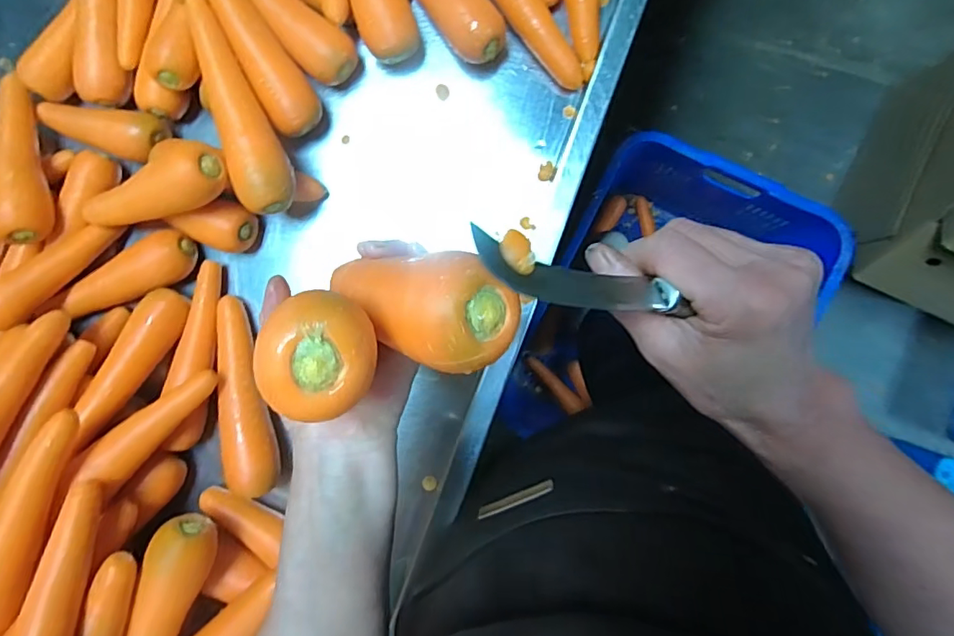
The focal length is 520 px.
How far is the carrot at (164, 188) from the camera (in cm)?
48.4
